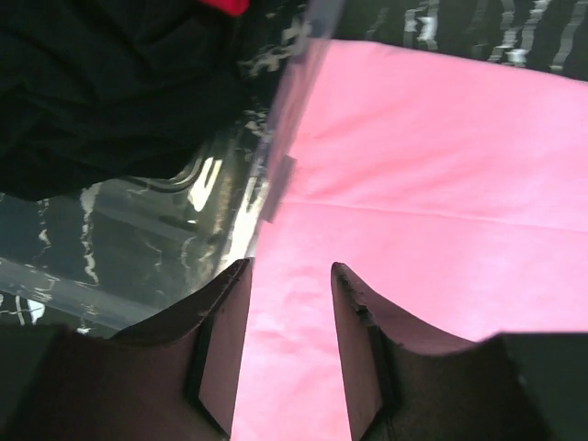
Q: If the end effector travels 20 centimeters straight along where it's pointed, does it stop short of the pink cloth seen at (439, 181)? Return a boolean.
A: false
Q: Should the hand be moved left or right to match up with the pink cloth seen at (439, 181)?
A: right
